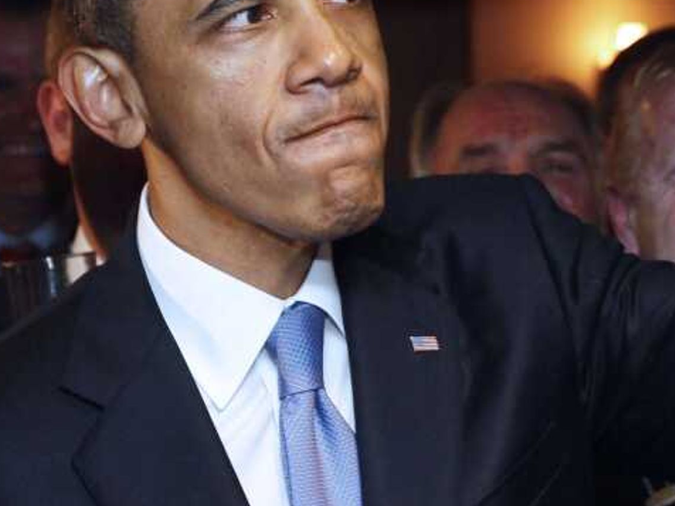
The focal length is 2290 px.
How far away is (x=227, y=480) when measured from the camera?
2106 millimetres

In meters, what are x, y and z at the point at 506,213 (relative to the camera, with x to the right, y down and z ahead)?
(0.18, -0.04, 2.38)

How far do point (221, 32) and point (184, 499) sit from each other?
0.44 m

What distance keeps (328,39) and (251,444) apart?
39 cm

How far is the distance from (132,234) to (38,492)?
0.34 meters

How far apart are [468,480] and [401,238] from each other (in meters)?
0.33

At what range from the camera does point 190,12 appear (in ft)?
7.21

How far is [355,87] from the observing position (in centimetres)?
215

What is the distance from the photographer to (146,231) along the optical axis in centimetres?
231

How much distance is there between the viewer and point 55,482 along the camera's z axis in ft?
6.91

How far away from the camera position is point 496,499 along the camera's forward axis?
2140 millimetres

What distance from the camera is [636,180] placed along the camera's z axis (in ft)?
11.1

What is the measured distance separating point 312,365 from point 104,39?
0.41 m

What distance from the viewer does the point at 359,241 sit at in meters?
2.34

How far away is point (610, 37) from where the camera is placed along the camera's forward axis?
1361 cm

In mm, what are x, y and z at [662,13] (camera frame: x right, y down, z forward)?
(1947, -1438, 13660)

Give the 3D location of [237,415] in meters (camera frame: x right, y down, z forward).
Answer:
(-0.10, 0.16, 2.20)
